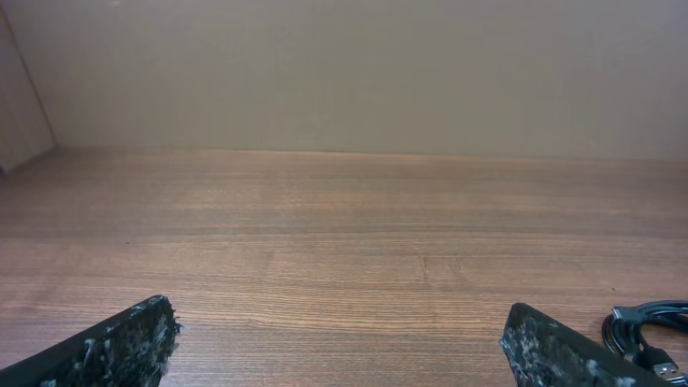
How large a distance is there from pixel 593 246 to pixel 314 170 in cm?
38.5

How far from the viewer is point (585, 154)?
1.998 ft

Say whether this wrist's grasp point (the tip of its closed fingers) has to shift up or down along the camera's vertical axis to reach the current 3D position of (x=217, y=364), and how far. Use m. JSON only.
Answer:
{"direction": "down", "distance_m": 0.097}

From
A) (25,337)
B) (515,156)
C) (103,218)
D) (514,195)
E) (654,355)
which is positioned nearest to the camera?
(654,355)

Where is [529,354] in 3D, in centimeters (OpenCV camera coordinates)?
(4.5, 3.9, 8.4)

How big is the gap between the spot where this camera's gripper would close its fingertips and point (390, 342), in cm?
21.3

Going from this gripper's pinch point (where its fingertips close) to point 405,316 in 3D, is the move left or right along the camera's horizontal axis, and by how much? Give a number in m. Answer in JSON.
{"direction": "right", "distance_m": 0.055}

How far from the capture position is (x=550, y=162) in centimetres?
59.7

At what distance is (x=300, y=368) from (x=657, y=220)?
0.49m

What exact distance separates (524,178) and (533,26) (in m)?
0.23

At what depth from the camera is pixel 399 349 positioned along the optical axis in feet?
0.92

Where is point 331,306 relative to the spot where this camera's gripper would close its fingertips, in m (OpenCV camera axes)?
(-0.011, 0.068, 0.222)

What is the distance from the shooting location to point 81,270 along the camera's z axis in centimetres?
35.0

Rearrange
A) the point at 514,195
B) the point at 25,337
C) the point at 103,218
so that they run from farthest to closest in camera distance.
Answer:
the point at 514,195 → the point at 103,218 → the point at 25,337

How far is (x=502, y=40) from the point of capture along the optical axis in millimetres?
523

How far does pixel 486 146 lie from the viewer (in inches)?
23.96

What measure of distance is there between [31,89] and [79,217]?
0.31 m

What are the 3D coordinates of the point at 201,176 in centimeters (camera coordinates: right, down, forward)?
(-21.9, -2.7, 53.0)

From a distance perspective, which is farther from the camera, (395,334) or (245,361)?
(395,334)

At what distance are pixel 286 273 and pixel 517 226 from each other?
11.39 inches

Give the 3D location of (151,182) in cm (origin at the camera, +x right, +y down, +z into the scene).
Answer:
(-28.7, -1.8, 51.3)

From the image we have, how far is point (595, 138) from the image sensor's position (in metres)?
0.59

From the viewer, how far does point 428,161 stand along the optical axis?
593 mm

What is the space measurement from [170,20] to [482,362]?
1.963 feet

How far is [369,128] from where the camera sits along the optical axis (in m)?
0.60

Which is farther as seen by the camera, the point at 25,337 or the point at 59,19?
the point at 59,19
